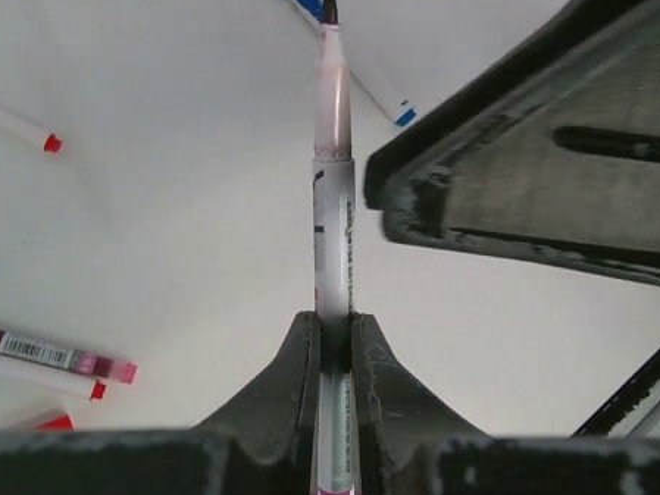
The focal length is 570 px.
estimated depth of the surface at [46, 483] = 3 centimeters
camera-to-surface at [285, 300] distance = 31 centimeters
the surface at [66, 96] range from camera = 30 centimeters
